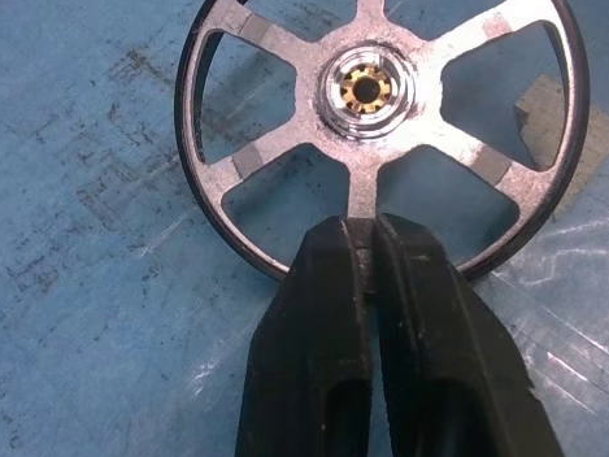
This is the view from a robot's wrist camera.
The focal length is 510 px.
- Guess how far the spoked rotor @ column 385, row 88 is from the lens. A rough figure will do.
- Approximately 4 in.
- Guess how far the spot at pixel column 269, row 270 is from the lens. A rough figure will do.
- Approximately 5 in.
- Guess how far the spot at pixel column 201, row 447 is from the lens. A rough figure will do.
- Approximately 4 in.
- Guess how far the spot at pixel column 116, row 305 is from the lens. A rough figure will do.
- Approximately 5 in.
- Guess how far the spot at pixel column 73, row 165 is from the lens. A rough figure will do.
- Approximately 6 in.
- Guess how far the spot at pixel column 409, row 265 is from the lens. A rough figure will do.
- Approximately 3 in.
